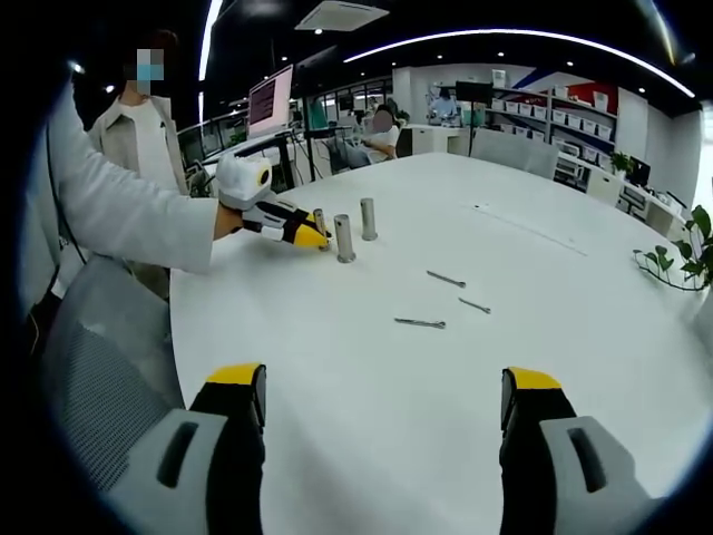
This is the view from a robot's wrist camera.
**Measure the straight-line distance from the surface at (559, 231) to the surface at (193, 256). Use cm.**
My estimate is 66.6 cm.

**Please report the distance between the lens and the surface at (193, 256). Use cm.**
27.4 cm from the camera.

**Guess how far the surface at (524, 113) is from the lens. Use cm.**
336.6 cm from the camera.

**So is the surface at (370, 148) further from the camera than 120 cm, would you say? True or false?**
true

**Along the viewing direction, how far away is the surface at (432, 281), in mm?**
About 281 mm from the camera.

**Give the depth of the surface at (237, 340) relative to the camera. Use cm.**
The camera is 21.9 cm from the surface at (237, 340).

